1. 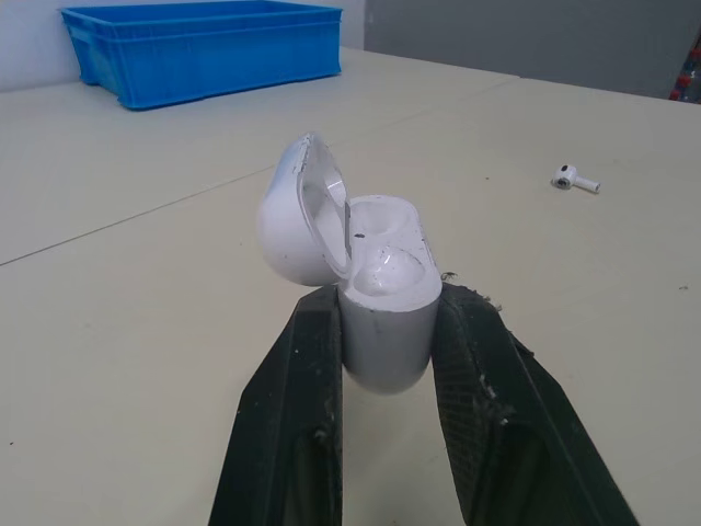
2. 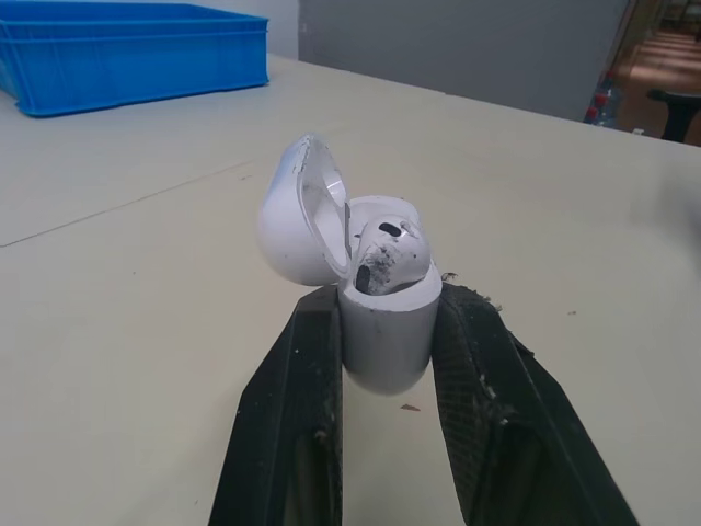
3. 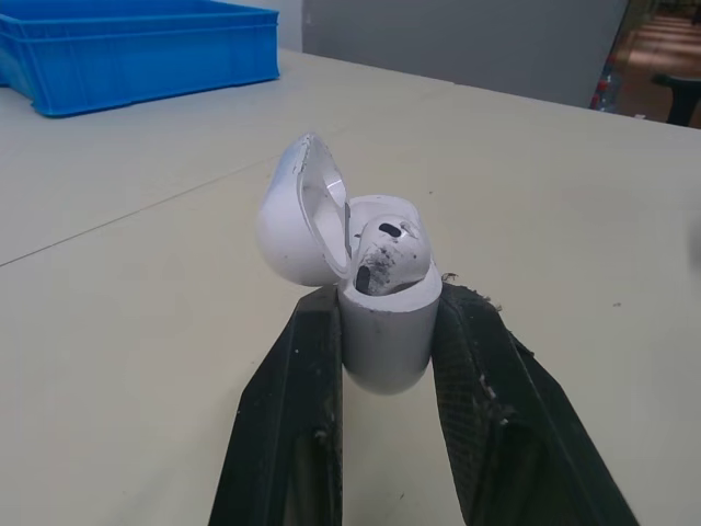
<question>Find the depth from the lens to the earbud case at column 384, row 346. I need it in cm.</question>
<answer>As far as I can tell, the earbud case at column 384, row 346 is 7.8 cm from the camera.</answer>
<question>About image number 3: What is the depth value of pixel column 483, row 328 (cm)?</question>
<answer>From where the picture was taken, pixel column 483, row 328 is about 7.1 cm away.</answer>
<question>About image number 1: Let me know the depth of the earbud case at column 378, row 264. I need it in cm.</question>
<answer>The camera is separated from the earbud case at column 378, row 264 by 8.5 cm.</answer>
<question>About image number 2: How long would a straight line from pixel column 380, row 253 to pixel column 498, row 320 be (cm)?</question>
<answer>From pixel column 380, row 253 to pixel column 498, row 320 it is 2.3 cm.</answer>
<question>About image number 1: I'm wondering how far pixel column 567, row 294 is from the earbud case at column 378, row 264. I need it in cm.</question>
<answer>As the crow flies, the earbud case at column 378, row 264 to pixel column 567, row 294 is 15.2 cm.</answer>
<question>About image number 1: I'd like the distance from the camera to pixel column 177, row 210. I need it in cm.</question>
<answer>The depth of pixel column 177, row 210 is 27.0 cm.</answer>
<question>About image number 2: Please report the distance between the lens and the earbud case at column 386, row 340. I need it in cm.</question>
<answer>Relative to the camera, the earbud case at column 386, row 340 sits at a depth of 7.8 cm.</answer>
